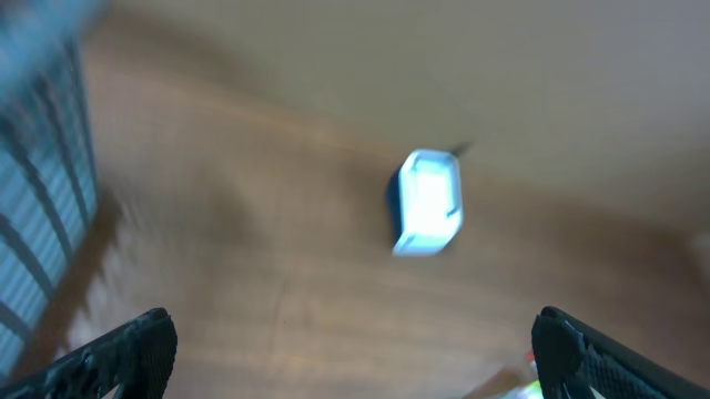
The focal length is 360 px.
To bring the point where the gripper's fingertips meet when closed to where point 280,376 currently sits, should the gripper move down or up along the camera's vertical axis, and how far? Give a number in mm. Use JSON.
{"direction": "down", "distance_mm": 160}

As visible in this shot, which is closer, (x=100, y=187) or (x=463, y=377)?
(x=100, y=187)

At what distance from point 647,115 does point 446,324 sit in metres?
0.46

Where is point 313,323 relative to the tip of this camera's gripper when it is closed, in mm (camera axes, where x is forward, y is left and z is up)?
(344, 51, -116)

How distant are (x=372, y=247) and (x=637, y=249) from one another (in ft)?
2.08

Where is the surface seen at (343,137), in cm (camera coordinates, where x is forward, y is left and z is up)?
(62.0, 2.2, 10.8)

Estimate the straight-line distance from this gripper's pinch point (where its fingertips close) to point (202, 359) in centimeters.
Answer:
35.1

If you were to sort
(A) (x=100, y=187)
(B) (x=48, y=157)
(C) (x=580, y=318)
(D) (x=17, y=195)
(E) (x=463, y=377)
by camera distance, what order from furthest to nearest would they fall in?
(C) (x=580, y=318) > (E) (x=463, y=377) > (A) (x=100, y=187) > (B) (x=48, y=157) > (D) (x=17, y=195)

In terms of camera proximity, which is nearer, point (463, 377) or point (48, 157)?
point (48, 157)

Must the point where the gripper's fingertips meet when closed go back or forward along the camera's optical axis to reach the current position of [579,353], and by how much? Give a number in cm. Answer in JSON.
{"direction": "back", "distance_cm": 1.9}

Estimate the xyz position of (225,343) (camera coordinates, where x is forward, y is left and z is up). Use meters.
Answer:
(0.393, 0.143, -0.157)

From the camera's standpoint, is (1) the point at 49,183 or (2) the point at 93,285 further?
(2) the point at 93,285

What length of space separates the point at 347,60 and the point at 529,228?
453 mm

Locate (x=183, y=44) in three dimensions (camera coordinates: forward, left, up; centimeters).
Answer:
(49.2, 23.8, 21.4)

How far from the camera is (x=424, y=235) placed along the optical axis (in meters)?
0.51

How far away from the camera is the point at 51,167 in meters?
0.25

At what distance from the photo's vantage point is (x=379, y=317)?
18.65 inches

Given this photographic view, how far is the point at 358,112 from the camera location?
585mm

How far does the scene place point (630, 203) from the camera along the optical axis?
0.77m

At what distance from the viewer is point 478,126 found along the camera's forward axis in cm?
60.0

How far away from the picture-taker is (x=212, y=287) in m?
0.42

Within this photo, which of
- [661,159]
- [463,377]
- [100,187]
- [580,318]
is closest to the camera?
[100,187]

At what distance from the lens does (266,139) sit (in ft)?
1.83

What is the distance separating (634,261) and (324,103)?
0.71 meters

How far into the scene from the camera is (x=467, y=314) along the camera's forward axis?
526 mm

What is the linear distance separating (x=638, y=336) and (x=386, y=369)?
0.50m

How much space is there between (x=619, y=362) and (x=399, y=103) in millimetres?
532
